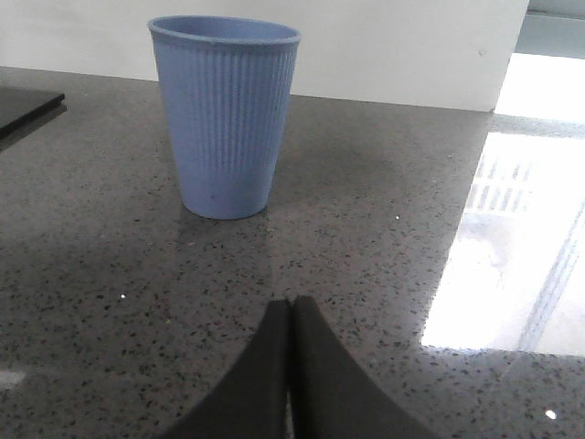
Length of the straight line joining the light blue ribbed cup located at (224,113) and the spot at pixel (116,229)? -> 94 millimeters or so.
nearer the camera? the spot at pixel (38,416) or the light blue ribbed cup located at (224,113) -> The spot at pixel (38,416) sits closer.
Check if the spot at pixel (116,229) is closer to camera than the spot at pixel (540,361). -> No
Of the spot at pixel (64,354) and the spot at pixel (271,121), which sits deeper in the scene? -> It would be the spot at pixel (271,121).
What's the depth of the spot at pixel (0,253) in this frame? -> Around 233 millimeters.
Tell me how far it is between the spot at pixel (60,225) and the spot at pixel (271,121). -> That's roughly 135 millimeters.
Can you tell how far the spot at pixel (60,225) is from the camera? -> The depth is 260 millimeters.
